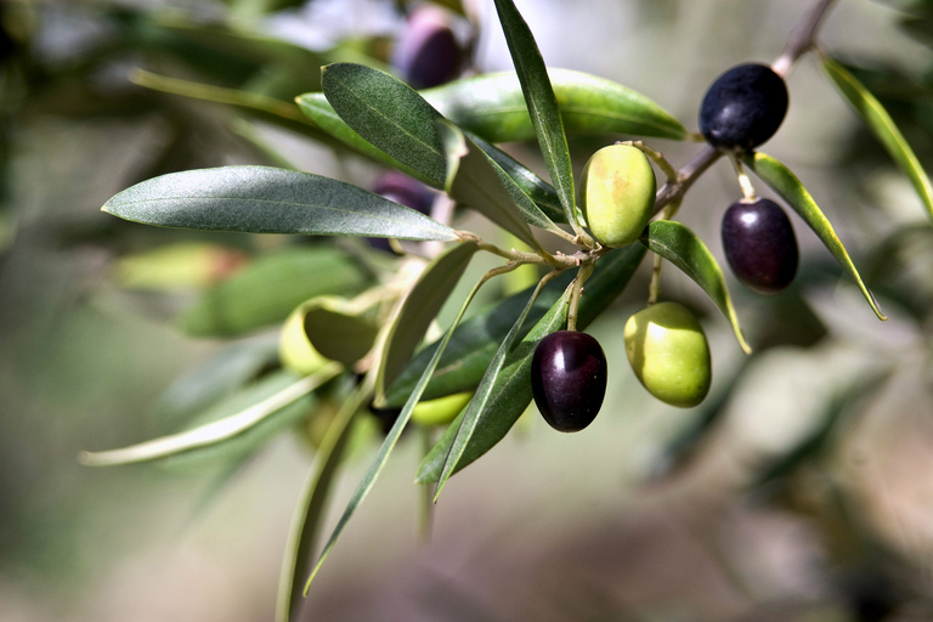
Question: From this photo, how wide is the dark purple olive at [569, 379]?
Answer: About 12 millimeters

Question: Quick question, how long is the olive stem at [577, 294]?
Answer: About 12 millimeters

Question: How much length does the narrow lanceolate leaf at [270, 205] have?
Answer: About 58 millimeters

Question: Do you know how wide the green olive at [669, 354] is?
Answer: About 14 millimeters

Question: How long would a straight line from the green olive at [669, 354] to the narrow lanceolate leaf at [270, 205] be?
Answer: About 76 millimeters

